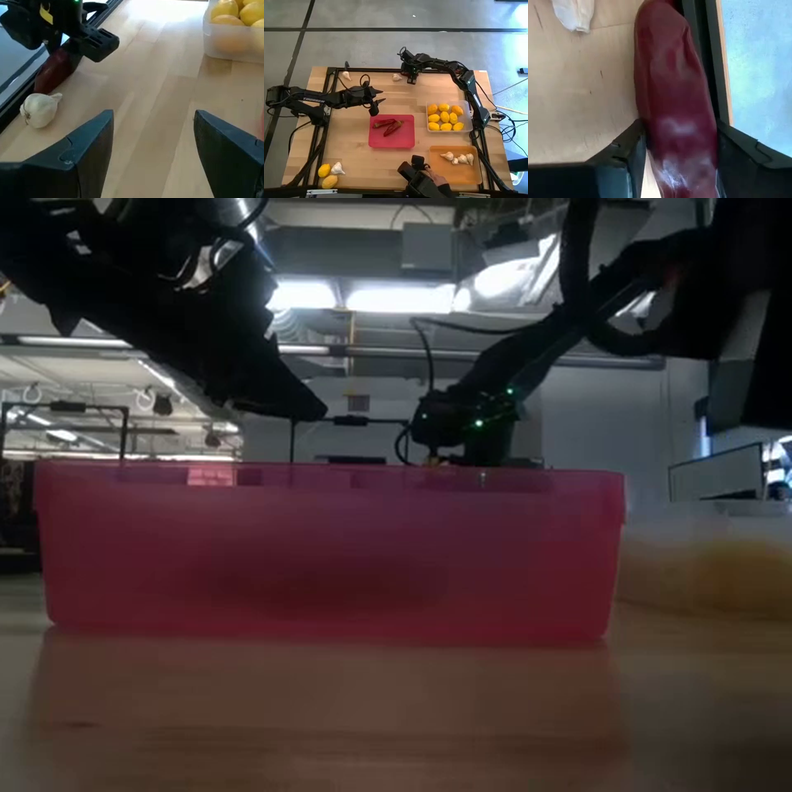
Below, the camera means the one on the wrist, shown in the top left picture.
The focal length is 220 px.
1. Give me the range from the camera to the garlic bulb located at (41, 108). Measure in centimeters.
The z-distance from the camera to the garlic bulb located at (41, 108) is 29.4 cm.
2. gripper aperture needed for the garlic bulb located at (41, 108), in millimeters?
For the garlic bulb located at (41, 108), the width is 48 mm.
